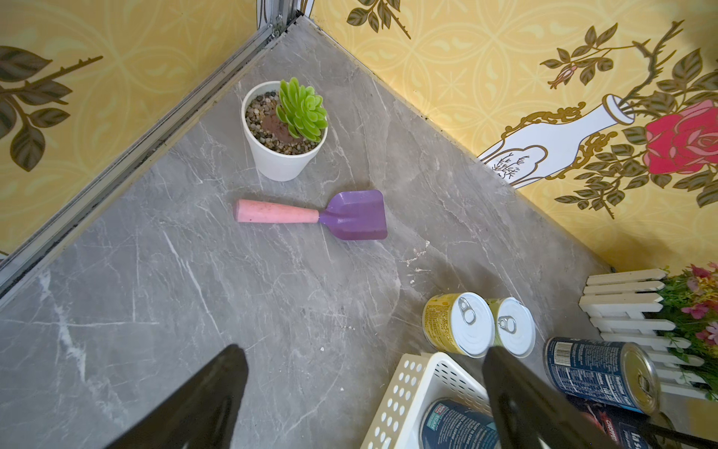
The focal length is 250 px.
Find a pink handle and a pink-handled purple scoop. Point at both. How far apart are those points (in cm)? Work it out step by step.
Pink handle: at (250, 211), depth ≈ 29.0 cm
Pink-handled purple scoop: at (352, 216), depth ≈ 36.1 cm
Offset in the image plane ≈ 11.6 cm
Depth offset = 36.1 - 29.0 = 7.1 cm
Distance = √(offset in the image plane² + depth offset²) = √(11.6² + 7.1²) = 13.6 cm
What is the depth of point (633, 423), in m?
0.351
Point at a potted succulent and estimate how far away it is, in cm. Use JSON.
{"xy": [285, 124], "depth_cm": 27.7}
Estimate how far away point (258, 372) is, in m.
0.276
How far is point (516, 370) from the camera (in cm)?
7.8
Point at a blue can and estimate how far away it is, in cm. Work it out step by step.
Location: (597, 370)
Opposite edges: (595, 401), (610, 341)
Size in pixels = √((610 - 595)² + (401 - 341)²) = 62 px
True size ≈ 8.8 cm
Depth = focal length · true size / size in pixels = 250 · 8.8 / 62 = 35.5 cm
